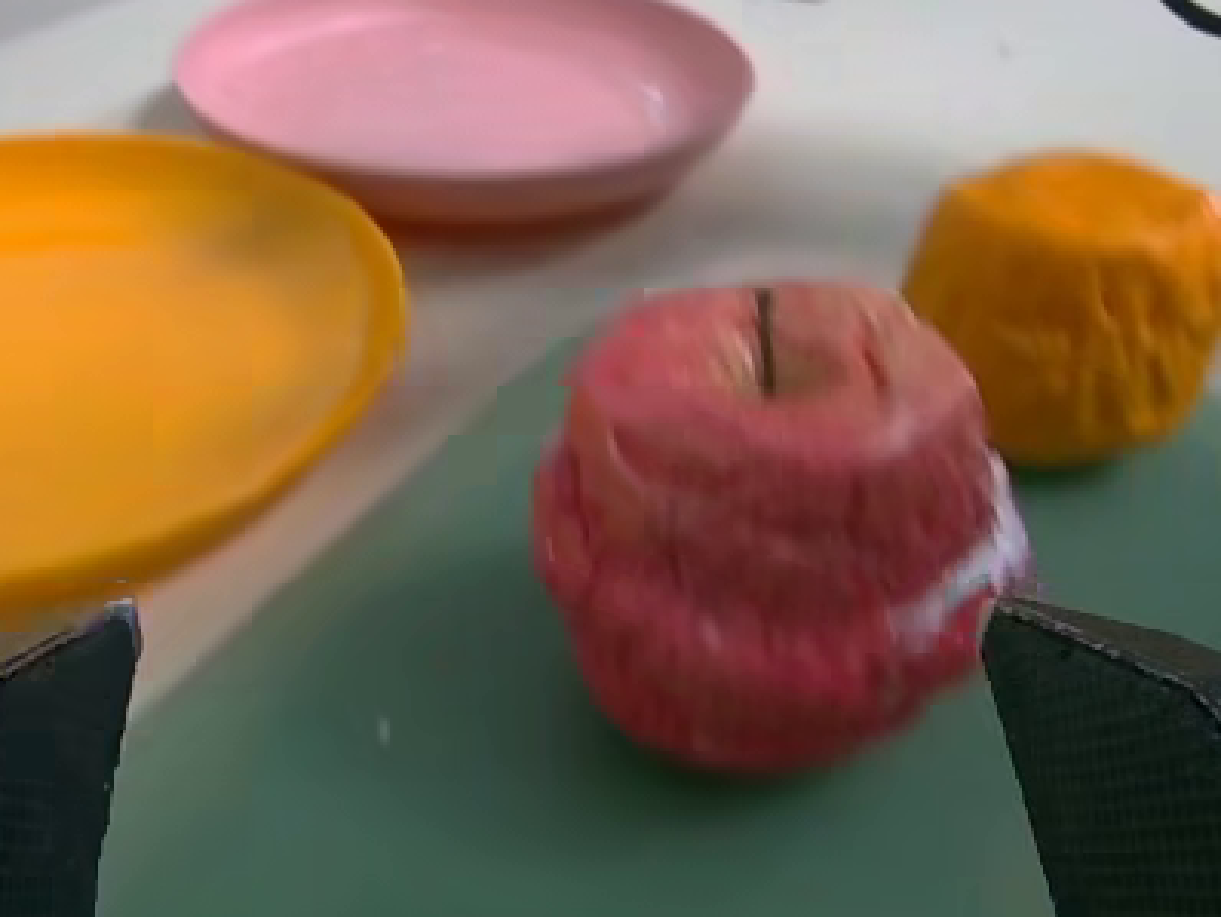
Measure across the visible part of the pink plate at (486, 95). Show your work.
Physical span ≈ 18.3 cm
Edges: (182, 95), (750, 95)
Apparent span = 750 - 182 = 568 px
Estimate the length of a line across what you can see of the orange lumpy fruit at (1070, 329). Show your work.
Physical span ≈ 6.7 cm
Edges: (1070, 154), (1070, 464)
Apparent span = 464 - 154 = 310 px
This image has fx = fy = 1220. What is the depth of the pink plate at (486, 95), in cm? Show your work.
Depth = focal length × physical span / apparent span = 1220 × 18.3 / 568 = 39.3 cm
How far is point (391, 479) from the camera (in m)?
0.266
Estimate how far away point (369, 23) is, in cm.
46.1
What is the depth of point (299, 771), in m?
0.203
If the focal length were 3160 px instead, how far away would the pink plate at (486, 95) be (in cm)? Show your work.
Depth = focal length × physical span / apparent span = 3160 × 18.3 / 568 = 101.8 cm
